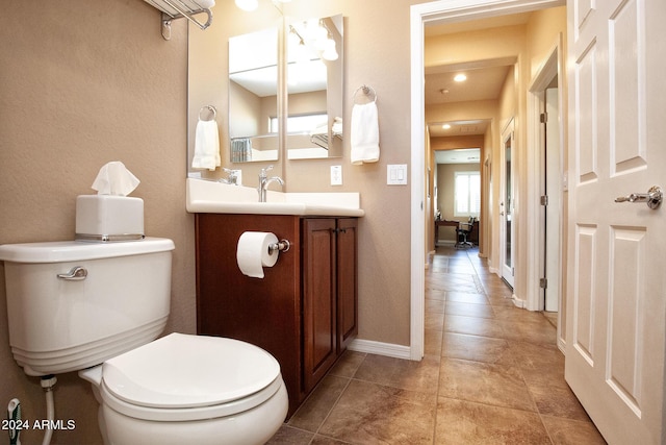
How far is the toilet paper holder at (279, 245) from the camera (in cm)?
114.3
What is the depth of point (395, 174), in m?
1.784
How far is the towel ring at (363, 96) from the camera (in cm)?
183.8
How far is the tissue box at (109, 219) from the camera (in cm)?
90.8
